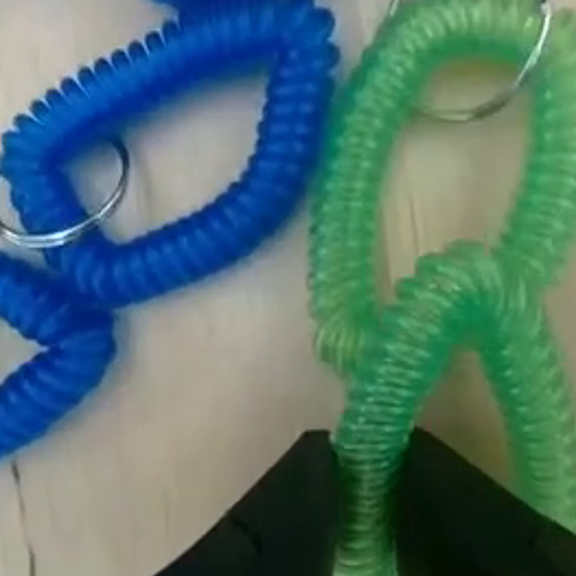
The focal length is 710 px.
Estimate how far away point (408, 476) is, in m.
0.090
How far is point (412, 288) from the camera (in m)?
0.100
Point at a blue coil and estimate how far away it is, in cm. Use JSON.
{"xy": [209, 47], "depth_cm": 10.5}
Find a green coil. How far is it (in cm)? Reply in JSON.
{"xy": [465, 303], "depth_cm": 9.8}
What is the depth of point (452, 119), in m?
0.106
